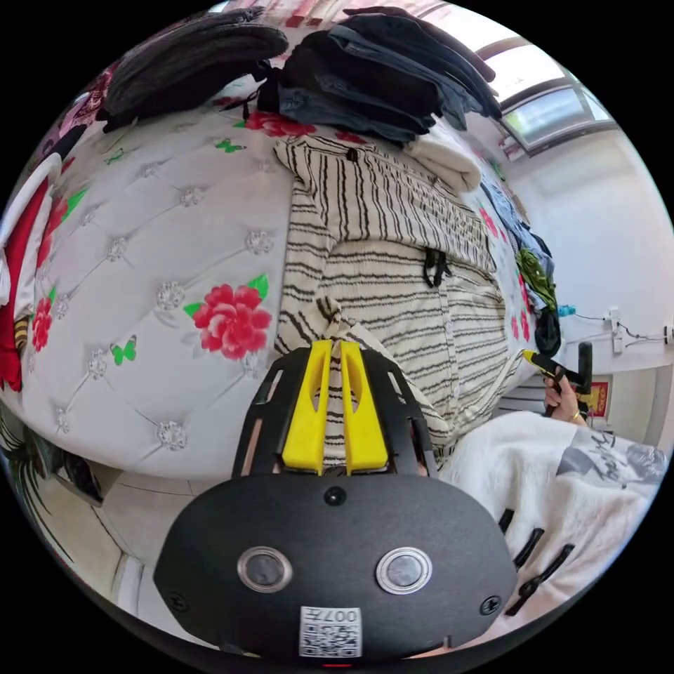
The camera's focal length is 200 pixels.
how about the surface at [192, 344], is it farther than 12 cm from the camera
yes
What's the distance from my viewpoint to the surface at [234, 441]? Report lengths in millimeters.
approx. 177 mm
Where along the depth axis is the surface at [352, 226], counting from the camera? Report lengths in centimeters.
approx. 24.6 cm
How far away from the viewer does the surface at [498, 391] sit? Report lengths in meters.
approx. 0.383 m
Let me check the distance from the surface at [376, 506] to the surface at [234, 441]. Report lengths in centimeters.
approx. 19.0 cm
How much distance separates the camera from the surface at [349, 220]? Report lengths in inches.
approx. 9.7 in
